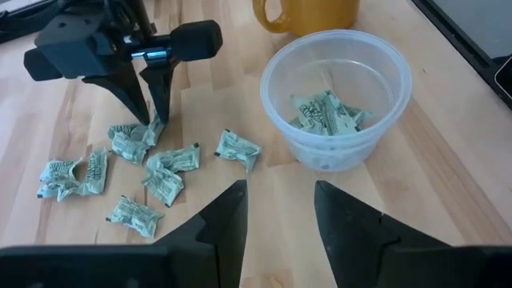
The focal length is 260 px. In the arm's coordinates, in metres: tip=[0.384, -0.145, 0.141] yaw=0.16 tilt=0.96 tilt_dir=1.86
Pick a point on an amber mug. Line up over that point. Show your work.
Amber mug: pixel (308, 16)
Spot straight below the gripper: (297, 256)
Offset right in the image ~ 0.037 m
Offset up in the image ~ 0.252 m
Image right, in the arm's axes = (cos(yaw), sin(yaw)) = (cos(0.16), sin(0.16)) = (0.987, 0.159)
Image up, in the arm's axes = (-sin(yaw), cos(yaw)) = (-0.159, 0.987)
Move = offset right * image right + offset up * image up = 0.037 * (0.987, 0.159) + 0.252 * (-0.159, 0.987) = (-0.004, 0.255) m
Goal = tip + move = (0.384, -0.145) + (-0.004, 0.255) = (0.380, 0.110) m
Length of the move = sqrt((-0.004)**2 + 0.255**2) = 0.255 m
Lined up before moving (within 0.02 m)? 0.255 >= 0.02, so no
